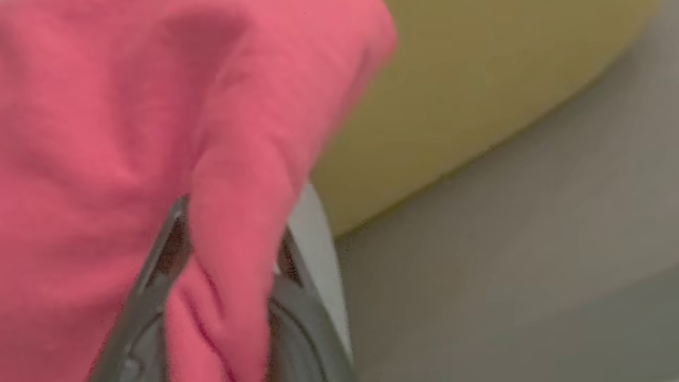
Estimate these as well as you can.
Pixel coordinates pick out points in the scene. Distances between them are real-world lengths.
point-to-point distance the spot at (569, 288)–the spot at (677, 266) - 77 mm
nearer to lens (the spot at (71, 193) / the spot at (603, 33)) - The spot at (71, 193)
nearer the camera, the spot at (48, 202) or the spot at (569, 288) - The spot at (48, 202)
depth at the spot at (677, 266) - 460 mm
